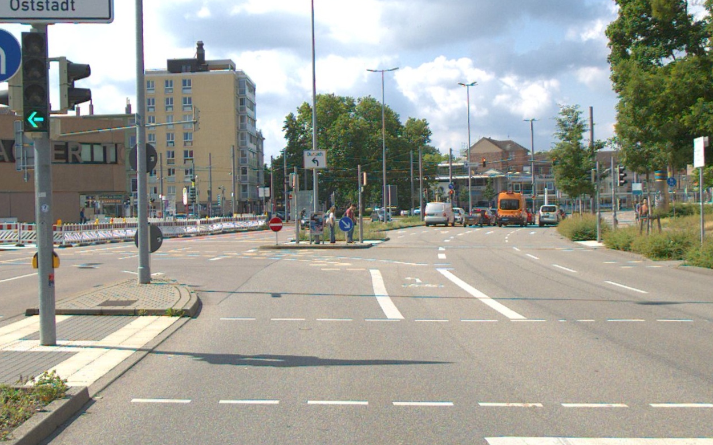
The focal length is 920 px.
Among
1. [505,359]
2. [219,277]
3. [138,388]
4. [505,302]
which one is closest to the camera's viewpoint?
[138,388]

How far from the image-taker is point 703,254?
2446 centimetres

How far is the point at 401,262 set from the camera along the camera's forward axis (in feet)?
90.7

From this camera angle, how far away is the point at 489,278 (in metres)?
21.7

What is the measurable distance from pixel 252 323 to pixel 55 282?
8656 mm

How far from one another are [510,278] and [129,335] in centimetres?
1190

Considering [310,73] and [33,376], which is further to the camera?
[310,73]

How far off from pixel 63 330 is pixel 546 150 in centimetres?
4133

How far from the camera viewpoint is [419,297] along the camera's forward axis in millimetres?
16994

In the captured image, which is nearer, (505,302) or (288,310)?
(288,310)

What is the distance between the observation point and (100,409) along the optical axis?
719cm

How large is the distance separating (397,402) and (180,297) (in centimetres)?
865

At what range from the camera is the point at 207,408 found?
7293 millimetres

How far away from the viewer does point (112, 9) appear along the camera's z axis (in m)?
10.4

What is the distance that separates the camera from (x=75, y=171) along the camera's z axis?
60099 millimetres

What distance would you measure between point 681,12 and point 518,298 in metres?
39.0

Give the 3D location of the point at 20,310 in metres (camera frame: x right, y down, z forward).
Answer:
(-5.35, 1.34, 14.39)

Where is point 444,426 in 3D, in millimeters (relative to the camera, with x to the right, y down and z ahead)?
(642, 1425, 6811)

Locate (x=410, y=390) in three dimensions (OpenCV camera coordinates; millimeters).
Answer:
(476, 1409, 8186)

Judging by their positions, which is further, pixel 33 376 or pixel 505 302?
pixel 505 302

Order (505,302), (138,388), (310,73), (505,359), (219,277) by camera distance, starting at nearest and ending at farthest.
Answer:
(138,388)
(505,359)
(505,302)
(219,277)
(310,73)

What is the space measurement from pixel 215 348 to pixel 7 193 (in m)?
50.7

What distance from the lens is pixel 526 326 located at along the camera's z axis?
12.8 meters
